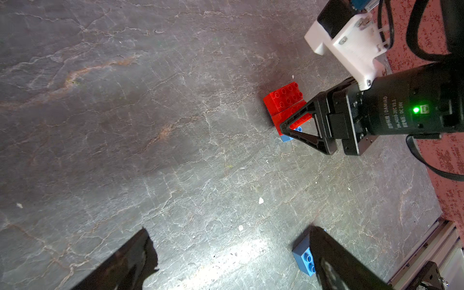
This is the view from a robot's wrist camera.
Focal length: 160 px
Q1. Is the red lego brick located at [287, 96] small enough across to fit a 0.59 inches opening?
A1. no

